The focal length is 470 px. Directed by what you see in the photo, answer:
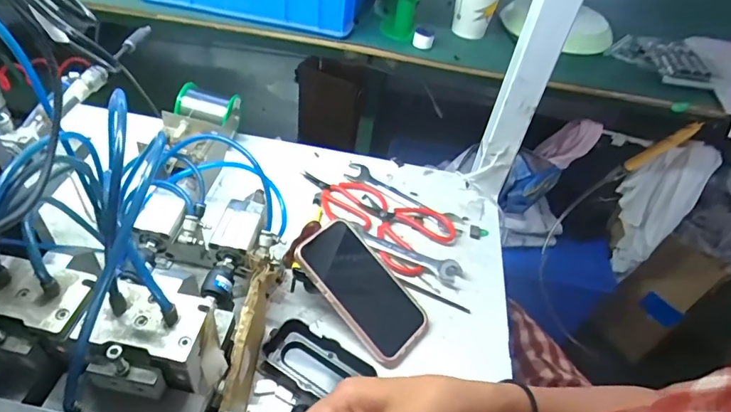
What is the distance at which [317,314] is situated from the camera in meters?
0.506

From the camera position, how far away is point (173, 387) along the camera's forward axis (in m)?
0.283

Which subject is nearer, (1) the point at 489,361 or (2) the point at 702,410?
(2) the point at 702,410

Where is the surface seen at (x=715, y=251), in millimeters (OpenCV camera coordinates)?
(765, 99, 1058)

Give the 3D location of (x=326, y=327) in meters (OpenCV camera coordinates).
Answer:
(-0.043, 0.130, 0.501)

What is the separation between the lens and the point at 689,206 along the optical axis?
0.914m

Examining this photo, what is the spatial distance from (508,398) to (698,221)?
1020mm

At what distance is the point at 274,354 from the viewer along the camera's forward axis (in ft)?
1.518

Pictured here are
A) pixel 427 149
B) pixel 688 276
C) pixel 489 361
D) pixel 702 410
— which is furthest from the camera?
pixel 427 149

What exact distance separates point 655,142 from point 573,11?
0.503 m

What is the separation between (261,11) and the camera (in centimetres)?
63.8

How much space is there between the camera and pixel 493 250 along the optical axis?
60.5 cm

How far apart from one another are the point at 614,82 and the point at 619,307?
738mm

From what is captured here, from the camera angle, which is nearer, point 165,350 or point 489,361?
point 165,350

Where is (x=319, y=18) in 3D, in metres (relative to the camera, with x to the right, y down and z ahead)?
(-0.061, -0.248, 0.615)

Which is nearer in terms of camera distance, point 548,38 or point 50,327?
point 50,327

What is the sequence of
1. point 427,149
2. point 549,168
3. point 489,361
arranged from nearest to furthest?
1. point 489,361
2. point 549,168
3. point 427,149

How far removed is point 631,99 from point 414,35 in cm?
31.1

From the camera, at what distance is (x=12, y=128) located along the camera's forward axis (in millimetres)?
440

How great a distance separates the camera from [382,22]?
69.7 centimetres

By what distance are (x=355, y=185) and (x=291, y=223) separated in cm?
10.8

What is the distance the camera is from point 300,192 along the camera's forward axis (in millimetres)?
622

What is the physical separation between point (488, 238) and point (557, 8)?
28.0 centimetres
